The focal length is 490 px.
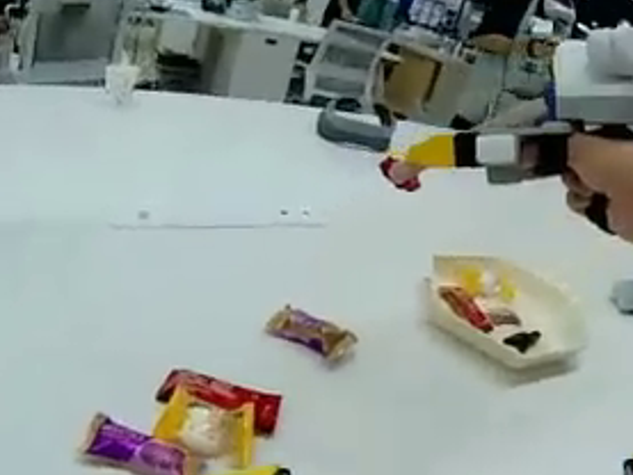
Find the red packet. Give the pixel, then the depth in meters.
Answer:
(401, 167), 0.386 meters

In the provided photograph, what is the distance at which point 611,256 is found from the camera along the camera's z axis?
0.834 m

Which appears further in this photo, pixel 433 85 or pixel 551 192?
pixel 433 85

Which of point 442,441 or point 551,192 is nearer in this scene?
point 442,441

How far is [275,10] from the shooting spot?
361.6 centimetres

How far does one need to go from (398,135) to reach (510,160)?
91.6 centimetres

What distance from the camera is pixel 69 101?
2.880 ft

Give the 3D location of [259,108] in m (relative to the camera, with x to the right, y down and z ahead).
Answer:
(-0.144, -0.299, 1.115)

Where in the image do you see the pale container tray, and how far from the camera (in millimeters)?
[549, 295], 584 millimeters

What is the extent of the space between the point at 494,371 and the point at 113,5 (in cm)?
191.4

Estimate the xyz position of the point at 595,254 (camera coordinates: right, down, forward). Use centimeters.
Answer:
(53.1, 3.3, 81.9)

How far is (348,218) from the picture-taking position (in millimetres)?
710

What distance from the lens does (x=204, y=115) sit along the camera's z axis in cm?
97.5

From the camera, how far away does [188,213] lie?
2.005 ft

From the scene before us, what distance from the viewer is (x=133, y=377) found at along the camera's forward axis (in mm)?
363

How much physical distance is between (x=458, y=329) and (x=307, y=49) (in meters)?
2.848

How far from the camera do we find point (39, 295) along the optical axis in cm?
41.1

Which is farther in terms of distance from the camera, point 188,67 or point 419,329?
point 188,67

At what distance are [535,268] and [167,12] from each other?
259.2 centimetres
